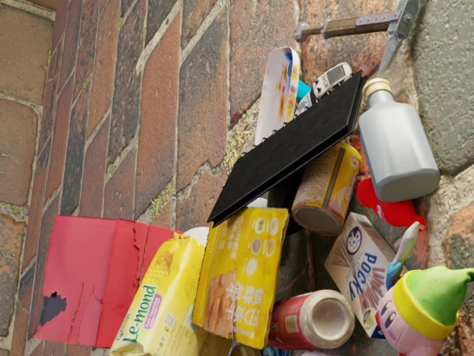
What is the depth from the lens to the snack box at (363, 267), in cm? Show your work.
Opposite edges: (351, 212), (382, 338)
Physical span across the view ≈ 15.0 cm
Span in the image = √((382 − 351)² + (338 − 212)²) = 130 px
Focal length ≈ 800 px
Depth = focal length × physical span ÷ span in the image = 800 × 15.0 ÷ 130 = 92.3 cm
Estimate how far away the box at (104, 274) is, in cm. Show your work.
Opposite edges: (116, 218), (92, 347)
Physical span across the view ≈ 21.7 cm
Span in the image = √((116 − 92)² + (347 − 218)²) = 131 px
Depth = focal length × physical span ÷ span in the image = 800 × 21.7 ÷ 131 = 132.5 cm
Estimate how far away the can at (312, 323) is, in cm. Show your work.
Opposite edges: (271, 319), (355, 319)
Physical span across the view ≈ 10.3 cm
Span in the image = 355 − 271 = 84 px
Depth = focal length × physical span ÷ span in the image = 800 × 10.3 ÷ 84 = 98.1 cm
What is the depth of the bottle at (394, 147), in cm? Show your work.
Opposite edges: (370, 79), (412, 199)
Physical span across the view ≈ 14.5 cm
Span in the image = √((412 − 370)² + (199 − 79)²) = 127 px
Depth = focal length × physical span ÷ span in the image = 800 × 14.5 ÷ 127 = 91.3 cm
